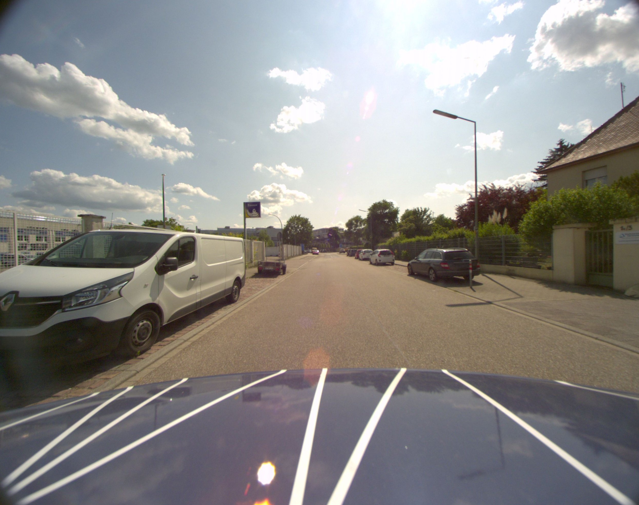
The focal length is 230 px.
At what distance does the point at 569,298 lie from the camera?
6626mm

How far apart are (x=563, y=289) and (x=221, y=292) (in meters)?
11.0

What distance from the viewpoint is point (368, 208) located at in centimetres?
4800

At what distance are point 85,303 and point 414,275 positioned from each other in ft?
41.8

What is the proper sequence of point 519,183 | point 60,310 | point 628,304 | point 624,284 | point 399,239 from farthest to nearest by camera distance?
point 399,239 > point 519,183 > point 624,284 > point 628,304 > point 60,310

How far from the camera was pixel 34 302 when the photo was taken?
2825 millimetres

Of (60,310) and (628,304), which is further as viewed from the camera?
(628,304)

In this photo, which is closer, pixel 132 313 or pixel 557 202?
pixel 132 313

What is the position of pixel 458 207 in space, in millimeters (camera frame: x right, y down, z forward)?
(13659, -4392, 22438)

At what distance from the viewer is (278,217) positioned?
38.5 m

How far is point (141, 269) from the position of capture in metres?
3.73

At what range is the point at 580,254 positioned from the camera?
306 inches

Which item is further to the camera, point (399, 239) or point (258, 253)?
point (399, 239)

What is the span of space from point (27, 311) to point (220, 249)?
137 inches

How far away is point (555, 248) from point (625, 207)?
227cm

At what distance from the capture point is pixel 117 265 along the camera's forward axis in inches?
196

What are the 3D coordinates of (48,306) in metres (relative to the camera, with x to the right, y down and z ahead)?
(-3.14, 0.63, 2.79)

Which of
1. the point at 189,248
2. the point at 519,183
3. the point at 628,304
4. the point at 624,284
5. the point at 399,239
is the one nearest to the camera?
the point at 189,248

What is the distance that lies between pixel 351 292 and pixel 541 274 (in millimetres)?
7646

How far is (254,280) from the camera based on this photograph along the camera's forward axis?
13.0 metres

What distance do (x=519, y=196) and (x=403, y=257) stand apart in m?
11.3

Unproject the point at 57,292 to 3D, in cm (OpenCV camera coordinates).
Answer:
(-327, 50, 300)

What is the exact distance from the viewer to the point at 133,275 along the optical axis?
351 centimetres
